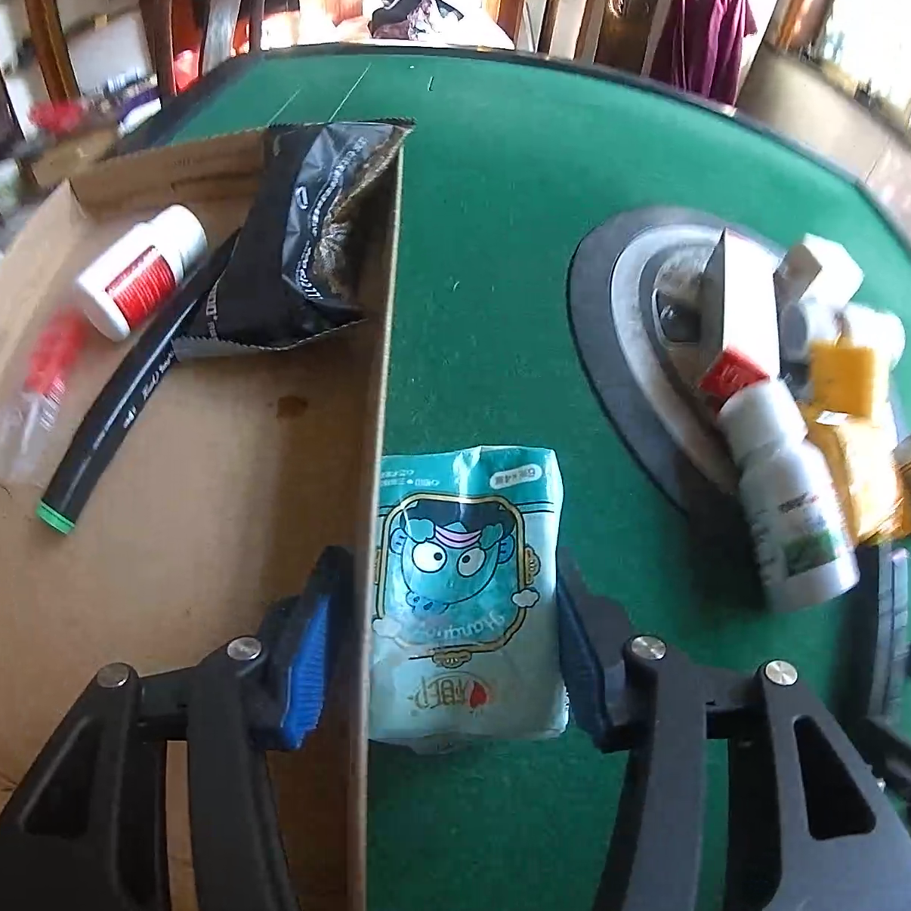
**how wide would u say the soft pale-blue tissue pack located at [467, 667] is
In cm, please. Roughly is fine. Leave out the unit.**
4

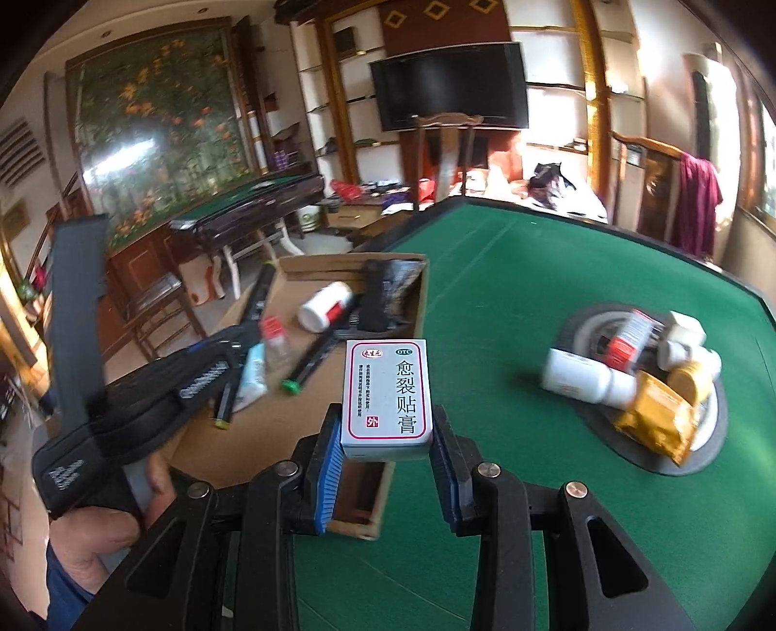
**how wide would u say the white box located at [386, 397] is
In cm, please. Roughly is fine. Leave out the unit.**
3

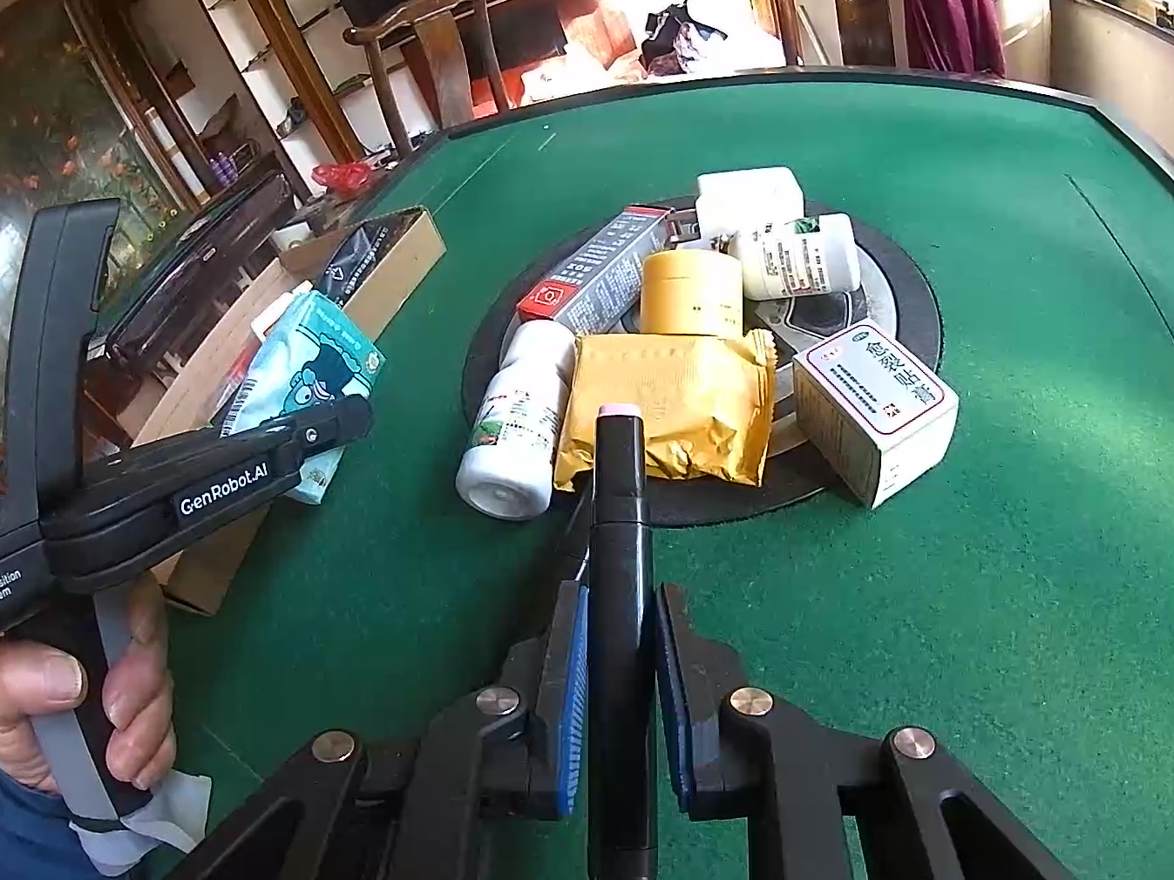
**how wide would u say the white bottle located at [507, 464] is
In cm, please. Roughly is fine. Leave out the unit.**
3

